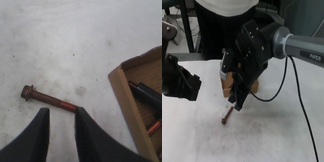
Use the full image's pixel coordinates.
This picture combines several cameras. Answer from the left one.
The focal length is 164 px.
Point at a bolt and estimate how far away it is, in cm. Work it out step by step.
Location: (47, 99)
Edges: (22, 89), (66, 110)
Apparent size = √((66 − 22)² + (110 − 89)²) = 49 px
True size ≈ 5.7 cm
Distance from the camera = focal length × true size / apparent size = 164 × 5.7 / 49 = 19.1 cm
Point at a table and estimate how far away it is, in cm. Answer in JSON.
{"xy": [5, 40], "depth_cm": 21.2}
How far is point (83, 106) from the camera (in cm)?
20.1
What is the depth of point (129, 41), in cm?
22.2
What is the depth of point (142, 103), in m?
0.203
